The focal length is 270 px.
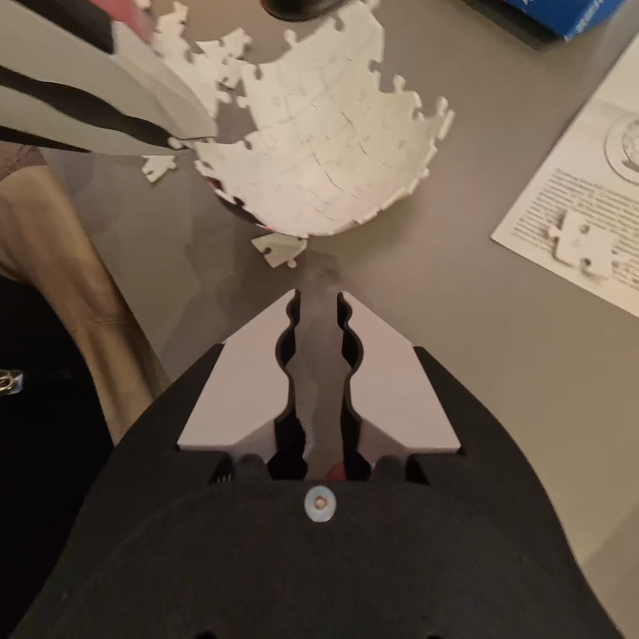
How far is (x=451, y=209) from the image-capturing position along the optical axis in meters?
0.169

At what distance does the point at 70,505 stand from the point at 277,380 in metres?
0.182

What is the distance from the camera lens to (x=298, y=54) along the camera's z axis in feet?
0.499

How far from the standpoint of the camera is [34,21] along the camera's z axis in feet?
0.271

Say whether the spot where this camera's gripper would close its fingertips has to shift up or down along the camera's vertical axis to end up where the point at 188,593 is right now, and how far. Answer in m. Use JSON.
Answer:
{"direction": "down", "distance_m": 0.055}

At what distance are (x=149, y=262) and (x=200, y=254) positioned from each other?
0.144 ft

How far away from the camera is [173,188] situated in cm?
21.5

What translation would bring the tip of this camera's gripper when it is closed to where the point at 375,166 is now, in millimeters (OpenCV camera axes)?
(33, -77, 8)

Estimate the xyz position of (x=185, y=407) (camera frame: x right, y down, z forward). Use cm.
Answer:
(-3.6, 2.4, 7.2)

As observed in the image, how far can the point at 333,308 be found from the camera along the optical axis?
0.577ft

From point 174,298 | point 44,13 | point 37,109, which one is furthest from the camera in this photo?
point 174,298

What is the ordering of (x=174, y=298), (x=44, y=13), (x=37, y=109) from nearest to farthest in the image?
(x=44, y=13) → (x=37, y=109) → (x=174, y=298)

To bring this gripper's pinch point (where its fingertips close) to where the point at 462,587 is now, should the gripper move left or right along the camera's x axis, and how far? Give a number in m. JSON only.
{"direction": "right", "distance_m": 0.021}

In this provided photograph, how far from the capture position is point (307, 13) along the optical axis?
0.209 m

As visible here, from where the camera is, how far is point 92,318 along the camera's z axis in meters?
0.215

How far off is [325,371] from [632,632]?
7.36 inches

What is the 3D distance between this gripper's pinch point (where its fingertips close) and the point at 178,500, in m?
0.117

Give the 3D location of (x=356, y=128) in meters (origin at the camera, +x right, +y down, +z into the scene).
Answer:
(0.023, -0.115, 0.161)

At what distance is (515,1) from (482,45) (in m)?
0.022

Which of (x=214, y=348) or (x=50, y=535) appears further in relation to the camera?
(x=50, y=535)

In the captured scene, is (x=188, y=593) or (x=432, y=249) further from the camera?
(x=432, y=249)

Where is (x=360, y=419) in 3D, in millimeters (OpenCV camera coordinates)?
(11, 26, 70)

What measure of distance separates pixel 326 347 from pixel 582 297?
0.478 ft

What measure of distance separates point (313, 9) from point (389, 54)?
75mm

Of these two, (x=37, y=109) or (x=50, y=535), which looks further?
(x=50, y=535)

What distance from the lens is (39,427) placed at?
0.159 meters

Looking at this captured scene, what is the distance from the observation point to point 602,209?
0.497 feet
